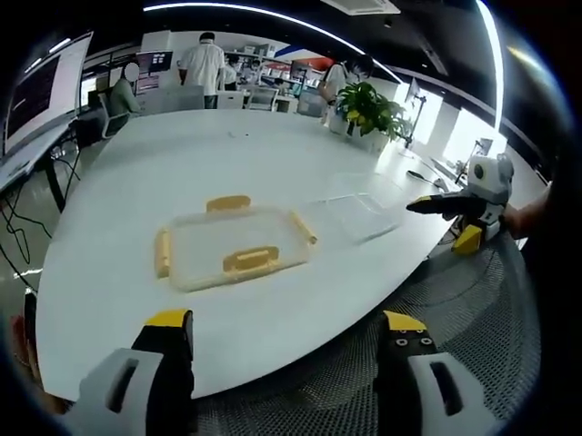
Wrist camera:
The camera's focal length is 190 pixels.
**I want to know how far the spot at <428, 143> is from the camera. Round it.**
about 401 cm

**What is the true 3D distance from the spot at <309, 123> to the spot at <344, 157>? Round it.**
about 51 cm

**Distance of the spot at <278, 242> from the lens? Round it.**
about 25 cm

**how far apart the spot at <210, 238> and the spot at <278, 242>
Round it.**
about 9 cm

